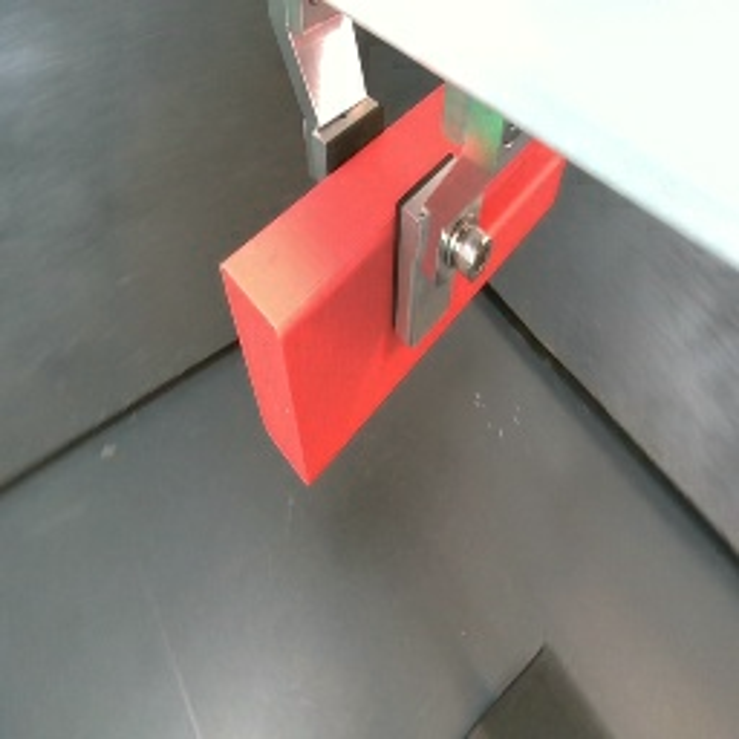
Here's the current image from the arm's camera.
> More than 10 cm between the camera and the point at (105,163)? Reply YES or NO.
YES.
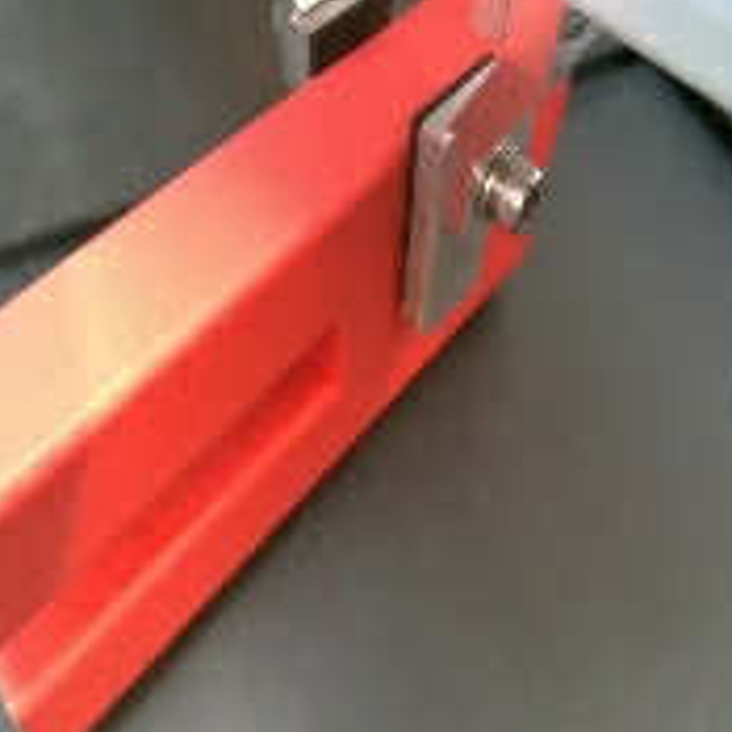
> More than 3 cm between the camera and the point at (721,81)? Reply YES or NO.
YES.
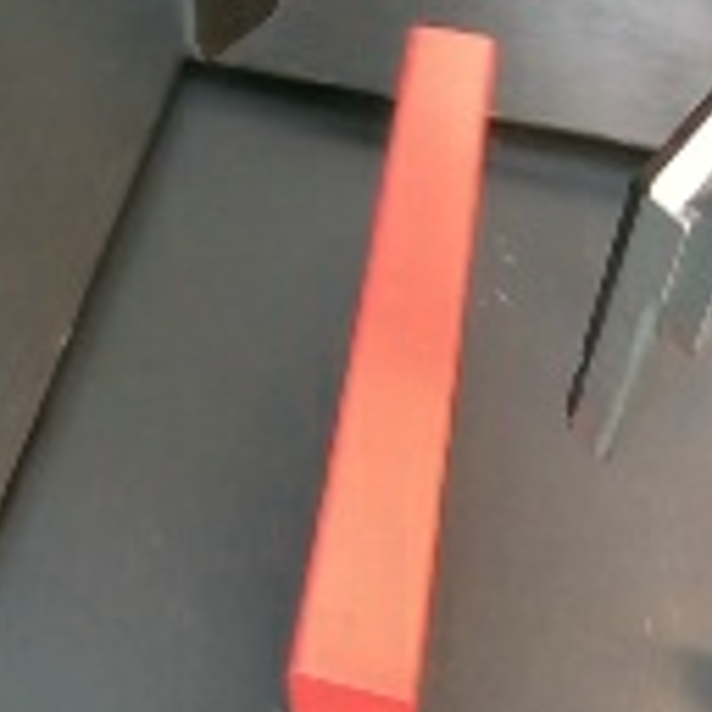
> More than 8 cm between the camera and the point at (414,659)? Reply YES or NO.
YES.
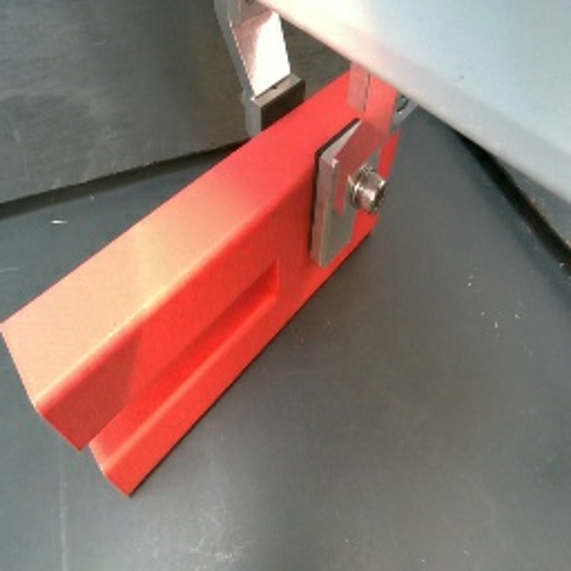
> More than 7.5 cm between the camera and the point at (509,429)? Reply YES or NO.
YES.
